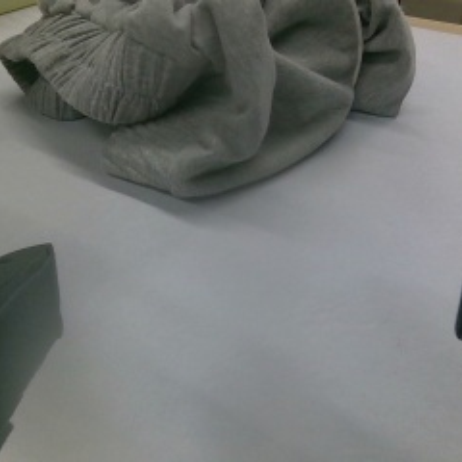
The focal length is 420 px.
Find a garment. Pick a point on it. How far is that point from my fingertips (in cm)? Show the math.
Where the fingertips would meet: pixel (251, 255), depth ≈ 11.2 cm
Garment: pixel (226, 68), depth ≈ 16.8 cm
Ahead = object depth − fingertip depth = 16.8 − 11.2 = 5.6 cm
Right of the fingertips ≈ -0.6 cm
Down from the fingertips ≈ -7.2 cm
Total distance = √(ahead² + right² + down²) = √(5.6² + (-0.6)² + (-7.2)²) = 9.1 cm
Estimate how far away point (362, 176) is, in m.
0.213
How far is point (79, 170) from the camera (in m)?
0.221
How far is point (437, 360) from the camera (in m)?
0.140
